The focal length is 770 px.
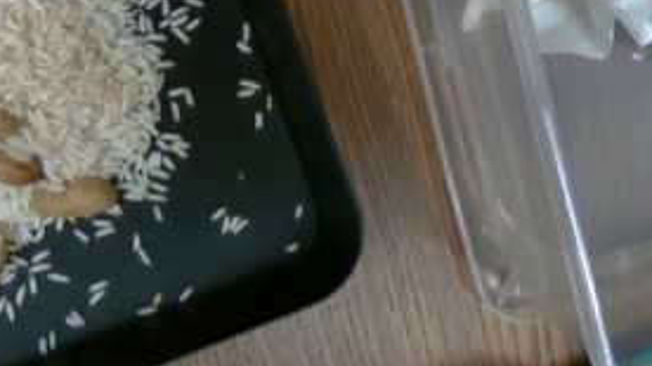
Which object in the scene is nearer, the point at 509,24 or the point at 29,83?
the point at 509,24

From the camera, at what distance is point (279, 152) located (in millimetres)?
294

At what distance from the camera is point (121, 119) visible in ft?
0.922

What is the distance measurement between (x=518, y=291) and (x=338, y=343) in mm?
77

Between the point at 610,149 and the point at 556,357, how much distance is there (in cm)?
9.3

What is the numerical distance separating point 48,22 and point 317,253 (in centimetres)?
11.8

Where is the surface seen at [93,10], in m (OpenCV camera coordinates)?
(-0.074, -0.056, 0.277)

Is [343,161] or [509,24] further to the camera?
[343,161]

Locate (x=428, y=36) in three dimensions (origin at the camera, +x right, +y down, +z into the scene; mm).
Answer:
(40, -56, 298)

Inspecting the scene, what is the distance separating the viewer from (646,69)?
0.311 m

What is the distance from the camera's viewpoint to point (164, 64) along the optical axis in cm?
28.5

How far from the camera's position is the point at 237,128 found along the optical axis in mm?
291

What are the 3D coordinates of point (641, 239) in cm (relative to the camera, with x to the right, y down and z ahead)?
(13.7, 2.4, 31.7)

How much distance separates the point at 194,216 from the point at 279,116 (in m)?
0.047

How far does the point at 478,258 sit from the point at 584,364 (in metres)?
0.071

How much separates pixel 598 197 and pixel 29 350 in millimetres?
224

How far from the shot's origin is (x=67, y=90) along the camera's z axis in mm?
272

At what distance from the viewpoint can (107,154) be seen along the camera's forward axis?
28.2 centimetres

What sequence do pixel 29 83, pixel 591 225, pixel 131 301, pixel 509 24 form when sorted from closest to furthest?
pixel 509 24 → pixel 29 83 → pixel 131 301 → pixel 591 225

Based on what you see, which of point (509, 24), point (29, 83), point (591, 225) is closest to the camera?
point (509, 24)

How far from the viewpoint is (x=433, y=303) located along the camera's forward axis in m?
0.308

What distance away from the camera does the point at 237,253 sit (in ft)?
0.965
